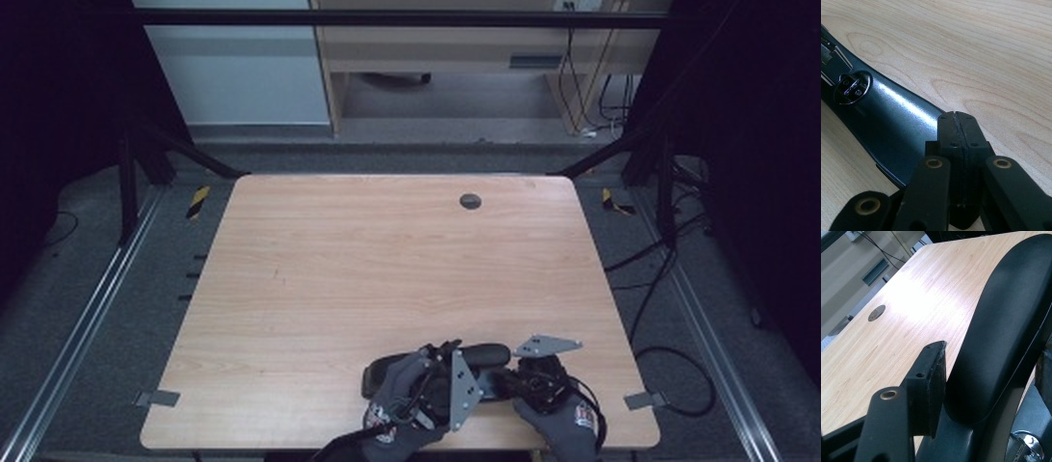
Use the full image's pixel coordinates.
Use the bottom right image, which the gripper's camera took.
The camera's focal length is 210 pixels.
Tell me if pixel (839, 277) is beyond 250 cm from the camera.
Answer:
No.
Is the black padded armrest near (1012, 323) out past 10 cm from the camera?
Answer:
No.
depth from camera for pixel (865, 276)
Answer:
I'd estimate 149.6 cm.
From the camera, how far is pixel (982, 367)?
Answer:
It's 8.3 cm away.
Please give distance of the black padded armrest near (1012, 323) from pixel (865, 276).
Answer:
About 157.1 cm apart.
